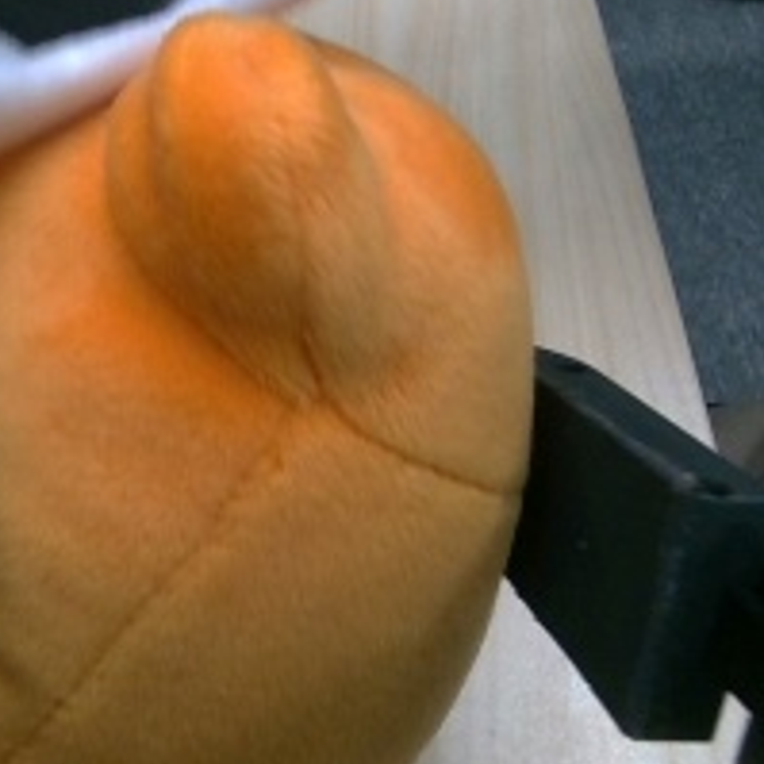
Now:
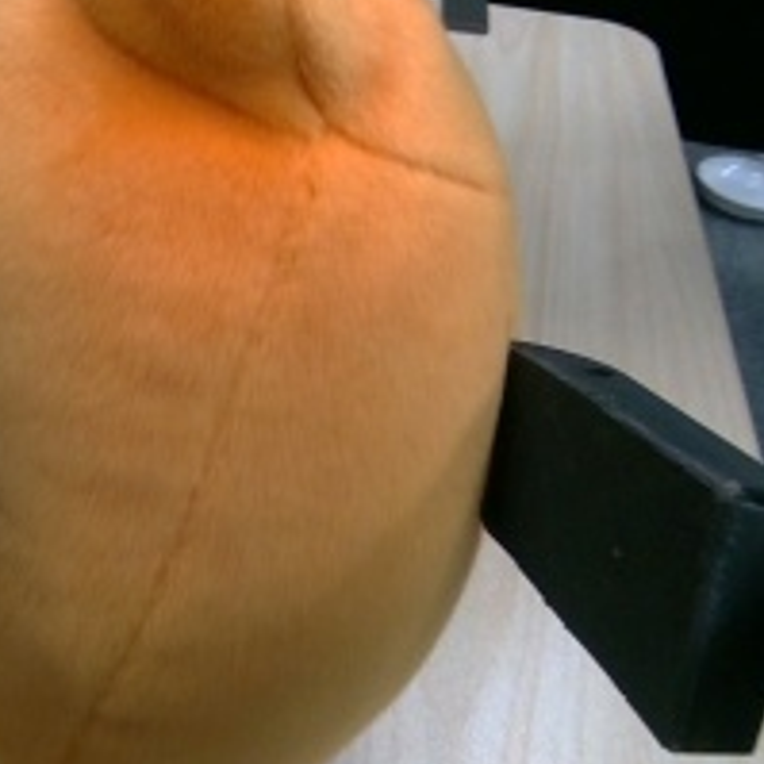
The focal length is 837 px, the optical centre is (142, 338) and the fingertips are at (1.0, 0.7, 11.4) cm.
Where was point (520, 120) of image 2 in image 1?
[413, 7]
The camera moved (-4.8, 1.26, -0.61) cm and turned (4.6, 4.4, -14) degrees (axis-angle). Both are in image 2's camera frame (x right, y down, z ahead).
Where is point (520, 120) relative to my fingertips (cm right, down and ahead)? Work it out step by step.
In image 1: (413, 7)
Lens distortion: small
With the camera's turn undone = (413, 7) rotated by (-4.6, -4.4, 14) degrees = (398, 152)
Disparity in x = 398 - 520 = -122 px
Pixels from centre = 398 - 142 = 256 px
Depth = (focal length * move right - pixels from centre * move ahead) / disparity = (837 * (-4.8) - 256 * (-0.61)) / (-122) = (-4017.6 - (-156.16)) / (-122) = -3861.44 / (-122) = 31.7 cm
Right of the camera = (x - centre x) * depth / focal length = (520 - 142) * 31.7 / 837 = 14.3 cm
Down from the camera = (y - centre y) * depth / focal length = (120 - 338) * 31.7 / 837 = -8.3 cm
Offset = (right, down, depth) - fingertips = (14.3, -8.3, 31.7) - (1.0, 0.7, 11.4) = (13.3, -9.0, 20.3) cm
If I closed now, would that point be between the fingertips? no
